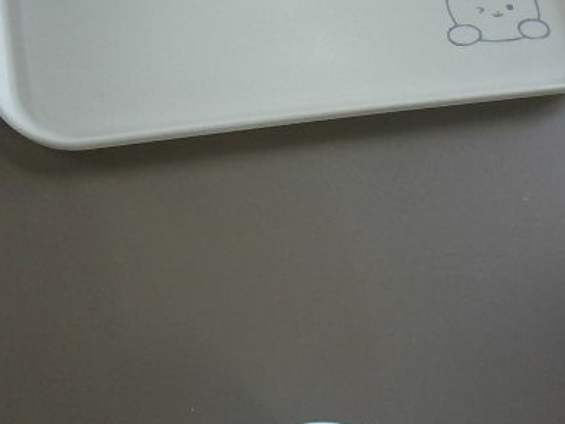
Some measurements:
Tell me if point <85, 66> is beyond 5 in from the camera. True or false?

True.

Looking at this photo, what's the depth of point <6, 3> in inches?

12.0 in or so.

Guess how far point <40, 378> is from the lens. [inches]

I'd estimate 10.2 in.

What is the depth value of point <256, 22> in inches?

Roughly 12.8 in from the viewpoint.

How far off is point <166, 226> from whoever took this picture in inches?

The camera is 11.3 in from point <166, 226>.

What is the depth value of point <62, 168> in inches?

Maybe 11.3 in.

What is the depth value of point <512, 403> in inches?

Roughly 11.3 in from the viewpoint.

